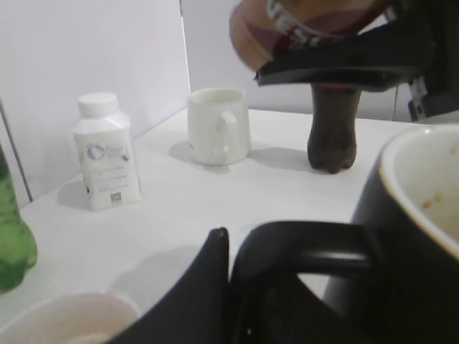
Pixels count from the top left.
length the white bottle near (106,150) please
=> Roughly 12.5 cm.
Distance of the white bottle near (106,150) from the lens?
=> Roughly 37.6 cm.
